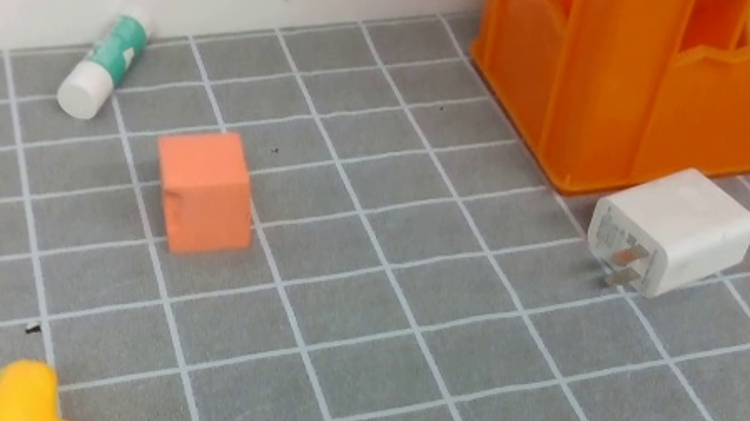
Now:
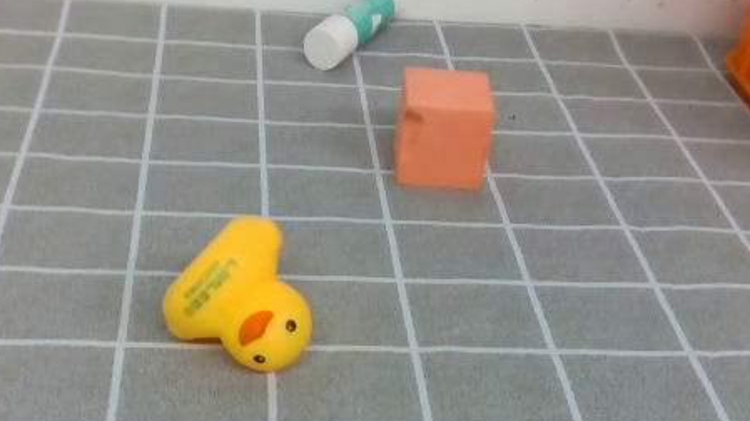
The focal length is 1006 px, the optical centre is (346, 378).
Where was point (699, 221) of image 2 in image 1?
[452, 247]
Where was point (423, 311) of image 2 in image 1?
[207, 401]
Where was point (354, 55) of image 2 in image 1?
[113, 97]
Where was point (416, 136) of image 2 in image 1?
[179, 210]
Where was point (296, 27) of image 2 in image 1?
[48, 68]
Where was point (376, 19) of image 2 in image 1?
[128, 54]
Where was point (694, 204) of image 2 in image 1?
[447, 228]
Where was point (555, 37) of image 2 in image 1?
[310, 41]
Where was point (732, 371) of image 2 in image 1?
[485, 413]
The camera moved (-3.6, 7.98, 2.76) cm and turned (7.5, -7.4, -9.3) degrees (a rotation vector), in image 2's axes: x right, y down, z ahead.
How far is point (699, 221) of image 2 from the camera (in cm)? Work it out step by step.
Match in image 1: (452, 247)
Lens distortion: small
With the camera's turn undone = (452, 247) rotated by (-7.5, 7.4, 9.3) degrees = (594, 407)
Shift in y = 407 - 221 = 186 px
Pixels from centre = 407 - 378 = 29 px
Depth = (focal length * move down - pixels from centre * move ahead) / shift = (1006 * 7.98 - 29 * 2.76) / 186 = (8027.88 - 80.04) / 186 = 7947.84 / 186 = 42.7 cm
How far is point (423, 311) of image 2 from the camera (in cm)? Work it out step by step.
Match in image 1: (207, 401)
Lens distortion: small
With the camera's turn undone = (207, 401) rotated by (-7.5, 7.4, 9.3) degrees = (324, 520)
Shift in y = 520 - 311 = 209 px
Pixels from centre = 520 - 378 = 142 px
Depth = (focal length * move down - pixels from centre * move ahead) / shift = (1006 * 7.98 - 142 * 2.76) / 209 = (8027.88 - 391.92) / 209 = 7635.96 / 209 = 36.5 cm
